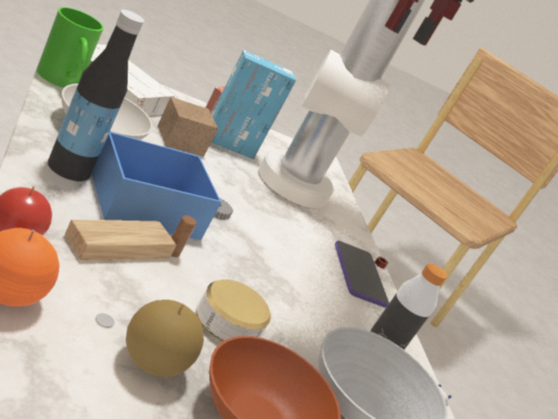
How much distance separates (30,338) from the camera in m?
0.711

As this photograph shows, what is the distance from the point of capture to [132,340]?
721 mm

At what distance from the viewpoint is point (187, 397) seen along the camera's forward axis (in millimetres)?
746

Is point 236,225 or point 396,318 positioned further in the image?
point 236,225

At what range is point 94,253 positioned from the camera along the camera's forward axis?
0.855 m

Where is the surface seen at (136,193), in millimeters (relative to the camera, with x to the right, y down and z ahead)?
(-180, -20, 934)

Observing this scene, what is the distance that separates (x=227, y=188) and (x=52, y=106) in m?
0.298

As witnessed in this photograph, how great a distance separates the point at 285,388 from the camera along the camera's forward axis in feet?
2.653

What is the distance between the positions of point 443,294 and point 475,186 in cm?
158.1

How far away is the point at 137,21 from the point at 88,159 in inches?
7.69

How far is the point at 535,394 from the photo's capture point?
2.478 meters

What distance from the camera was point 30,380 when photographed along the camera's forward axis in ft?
2.192

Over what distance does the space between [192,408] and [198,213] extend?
0.316m

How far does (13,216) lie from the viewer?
2.575 feet

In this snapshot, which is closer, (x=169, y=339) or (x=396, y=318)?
(x=169, y=339)

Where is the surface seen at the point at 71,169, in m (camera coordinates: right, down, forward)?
(-0.274, -0.052, 0.974)

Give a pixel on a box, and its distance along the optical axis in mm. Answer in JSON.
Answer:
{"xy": [250, 104], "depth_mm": 1282}

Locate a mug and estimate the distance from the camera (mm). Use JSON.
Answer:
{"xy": [69, 46], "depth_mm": 1172}

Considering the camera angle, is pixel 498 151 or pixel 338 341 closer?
pixel 338 341
